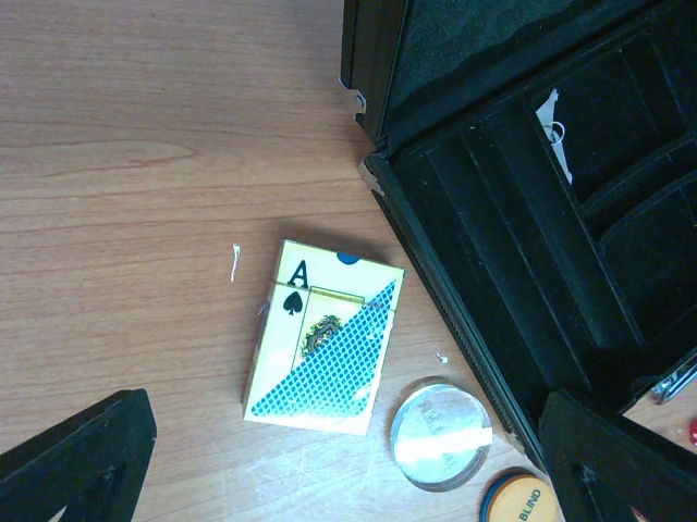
**How far is the surface at x=523, y=271 from me, looking through this camera?**
Approximately 25.0 centimeters.

**depth of the surface at x=527, y=85**
21.9 centimeters from the camera.

**What's the distance from my viewpoint to the surface at x=57, y=264?**
That's 20.0 centimeters.

